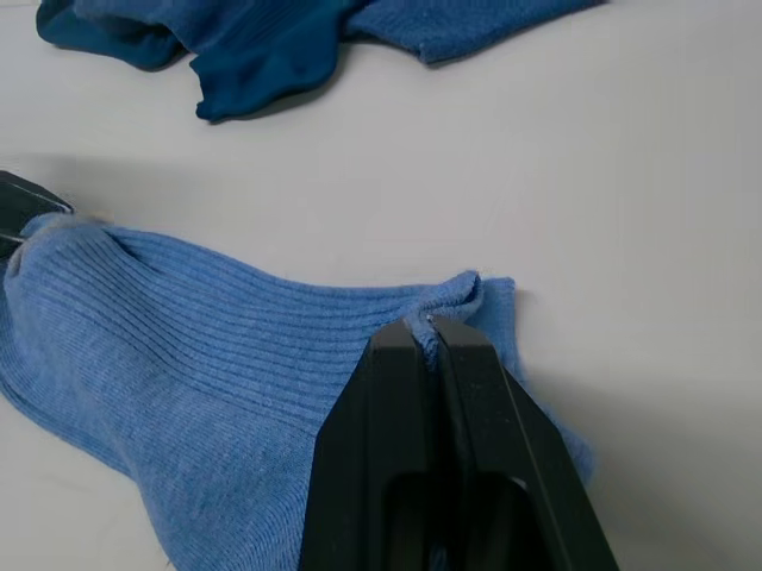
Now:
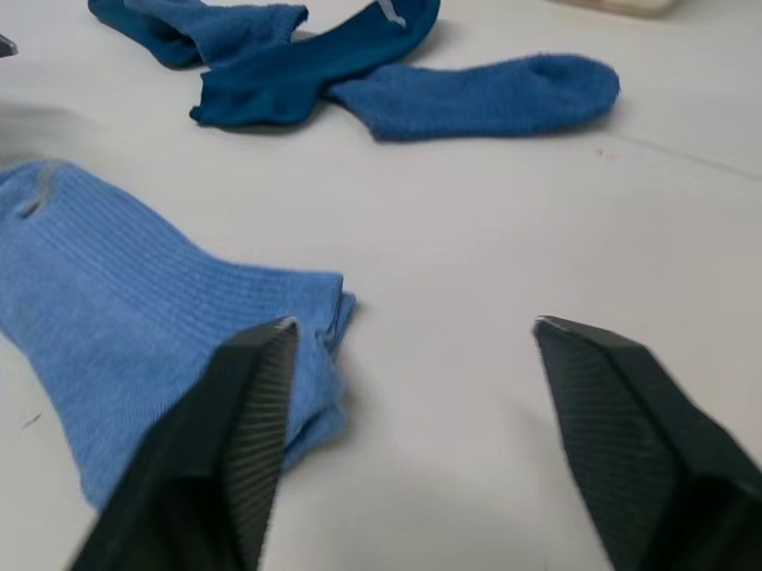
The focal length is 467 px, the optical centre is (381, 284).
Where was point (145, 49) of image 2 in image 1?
[116, 59]
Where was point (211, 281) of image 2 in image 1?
[316, 314]
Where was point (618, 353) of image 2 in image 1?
on the gripper
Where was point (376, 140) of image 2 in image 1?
[430, 67]
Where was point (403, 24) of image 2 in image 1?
out of view
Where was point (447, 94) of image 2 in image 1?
out of view
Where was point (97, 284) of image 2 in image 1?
[179, 361]
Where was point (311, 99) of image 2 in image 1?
[332, 44]
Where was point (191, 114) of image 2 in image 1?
[198, 114]
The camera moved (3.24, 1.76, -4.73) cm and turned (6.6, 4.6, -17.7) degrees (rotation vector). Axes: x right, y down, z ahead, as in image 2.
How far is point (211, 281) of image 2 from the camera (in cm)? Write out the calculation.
In image 1: (316, 314)
Lens distortion: small
Corrected for the turn = (316, 314) rotated by (-6.6, -4.6, 17.7) degrees = (262, 341)
Disparity in y = 341 - 281 = 60 px
Pixels from centre = 341 - 284 = 57 px
Depth = (focal length * move down - pixels from centre * move ahead) / disparity = (467 * 1.76 - 57 * (-4.73)) / 60 = (821.92 - (-269.61)) / 60 = 1091.53 / 60 = 18.2 cm
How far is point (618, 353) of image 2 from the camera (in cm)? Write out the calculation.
In image 1: it moves with the camera, so can't triangulate
Estimated depth: about 7.5 cm
